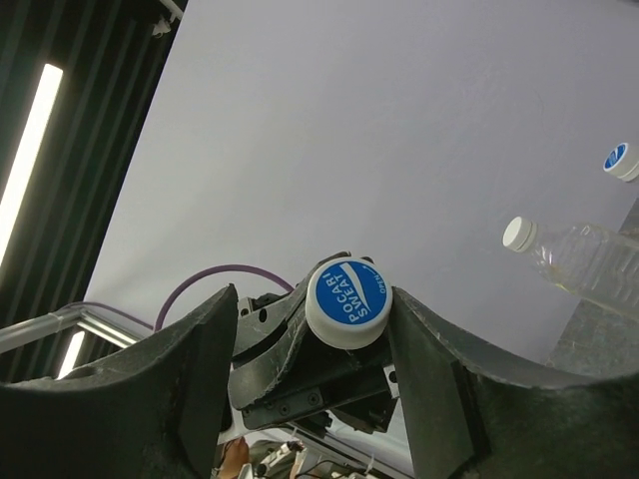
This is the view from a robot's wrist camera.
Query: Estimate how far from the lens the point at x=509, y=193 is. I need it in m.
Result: Roughly 0.749 meters.
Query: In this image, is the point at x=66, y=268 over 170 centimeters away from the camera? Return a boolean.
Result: True
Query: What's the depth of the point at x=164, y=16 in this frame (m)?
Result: Roughly 2.150 meters.
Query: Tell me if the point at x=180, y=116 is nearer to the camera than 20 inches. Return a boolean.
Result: False
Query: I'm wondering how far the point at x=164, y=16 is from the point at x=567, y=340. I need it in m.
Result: Roughly 2.424 meters.
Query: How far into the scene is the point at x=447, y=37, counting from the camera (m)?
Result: Roughly 0.739 meters.
